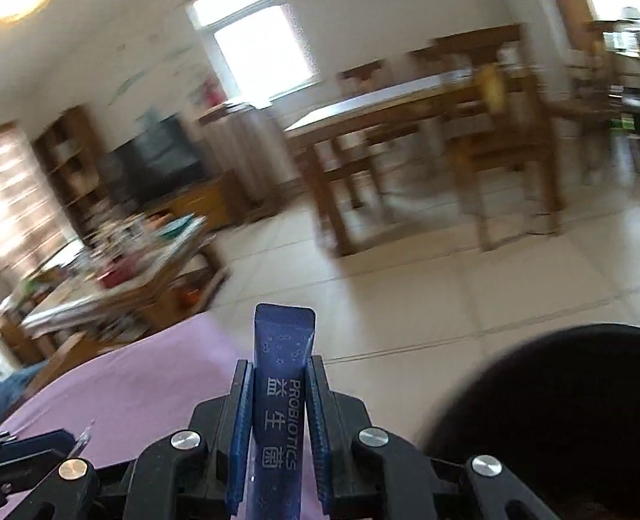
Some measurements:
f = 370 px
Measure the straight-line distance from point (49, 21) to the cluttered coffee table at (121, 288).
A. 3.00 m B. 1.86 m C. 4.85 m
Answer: A. 3.00 m
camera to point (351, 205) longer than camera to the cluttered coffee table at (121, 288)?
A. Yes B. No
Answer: A. Yes
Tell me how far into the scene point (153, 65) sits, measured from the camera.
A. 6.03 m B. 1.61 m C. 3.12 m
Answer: C. 3.12 m
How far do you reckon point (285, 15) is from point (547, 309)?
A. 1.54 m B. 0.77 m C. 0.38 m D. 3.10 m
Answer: D. 3.10 m
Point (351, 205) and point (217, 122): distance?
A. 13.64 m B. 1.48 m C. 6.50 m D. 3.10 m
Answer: B. 1.48 m
